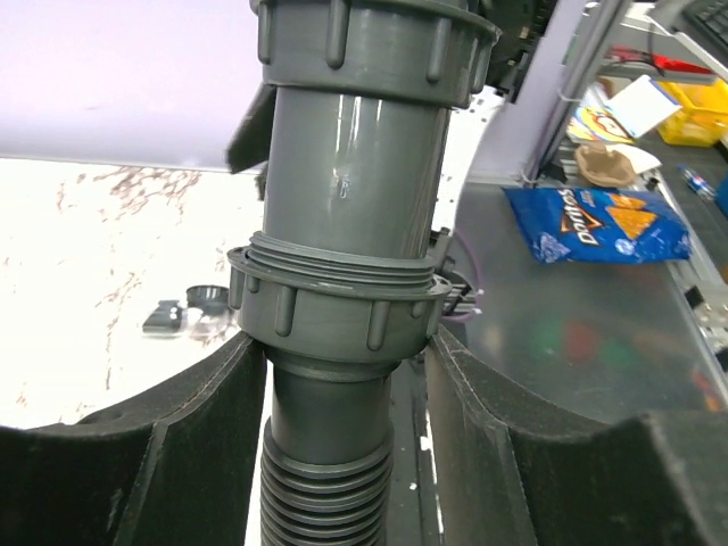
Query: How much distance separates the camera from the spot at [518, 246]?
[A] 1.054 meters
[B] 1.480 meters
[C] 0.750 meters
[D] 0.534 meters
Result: C
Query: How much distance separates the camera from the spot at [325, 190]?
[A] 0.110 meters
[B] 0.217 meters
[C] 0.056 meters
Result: A
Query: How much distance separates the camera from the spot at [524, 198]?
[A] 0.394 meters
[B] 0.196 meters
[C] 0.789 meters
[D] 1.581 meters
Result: C
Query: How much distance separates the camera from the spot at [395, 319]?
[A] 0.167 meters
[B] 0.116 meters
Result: B
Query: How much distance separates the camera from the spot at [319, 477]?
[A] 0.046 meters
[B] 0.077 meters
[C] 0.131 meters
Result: C
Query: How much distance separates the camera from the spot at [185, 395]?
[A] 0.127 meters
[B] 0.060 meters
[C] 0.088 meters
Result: C
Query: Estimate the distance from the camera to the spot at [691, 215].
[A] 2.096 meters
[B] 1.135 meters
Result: A
